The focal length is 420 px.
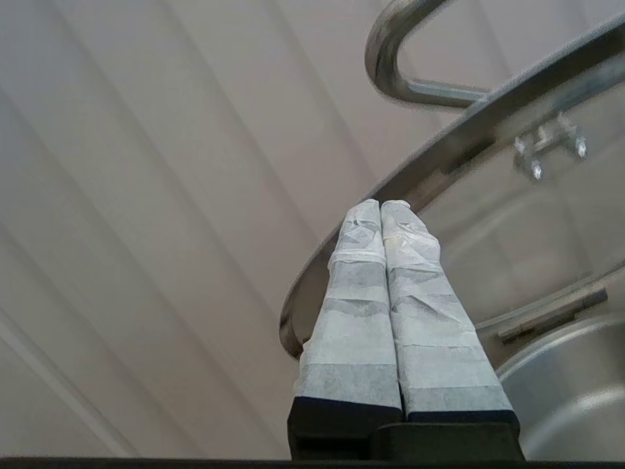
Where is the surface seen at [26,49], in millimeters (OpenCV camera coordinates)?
(-212, -138, 331)

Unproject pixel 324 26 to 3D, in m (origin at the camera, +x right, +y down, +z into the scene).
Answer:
(0.010, -0.158, 0.321)

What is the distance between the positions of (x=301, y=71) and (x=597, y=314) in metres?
0.316

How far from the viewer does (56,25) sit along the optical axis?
325mm

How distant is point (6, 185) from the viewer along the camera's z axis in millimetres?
361

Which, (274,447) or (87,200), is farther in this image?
(274,447)

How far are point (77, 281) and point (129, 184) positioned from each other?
10.3 centimetres

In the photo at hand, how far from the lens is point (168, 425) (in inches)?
17.42

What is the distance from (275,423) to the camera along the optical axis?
459 mm

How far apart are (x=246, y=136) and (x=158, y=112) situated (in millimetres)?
70

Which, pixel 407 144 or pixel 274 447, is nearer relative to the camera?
pixel 407 144

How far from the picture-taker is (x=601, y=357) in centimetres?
33.2

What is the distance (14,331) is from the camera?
39.8cm

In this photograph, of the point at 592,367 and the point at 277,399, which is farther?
the point at 277,399

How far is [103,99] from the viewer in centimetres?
34.0

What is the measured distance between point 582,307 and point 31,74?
1.613 feet

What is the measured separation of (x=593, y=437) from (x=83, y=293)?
462 mm

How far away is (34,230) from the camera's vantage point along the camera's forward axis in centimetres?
37.2

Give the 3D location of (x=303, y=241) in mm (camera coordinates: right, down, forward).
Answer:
(-7, 7, 382)

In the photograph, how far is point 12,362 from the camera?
0.403 m

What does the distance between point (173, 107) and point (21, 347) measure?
0.262 m
